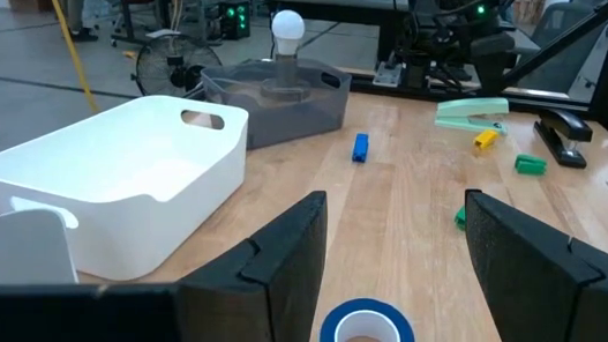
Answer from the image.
Is the white bin at x=134, y=172 closer to the image's left edge than to its right edge?
yes

Moving the white bin at x=134, y=172 away from the photo's centre by pulling: which side is the puller on, right or left?
left

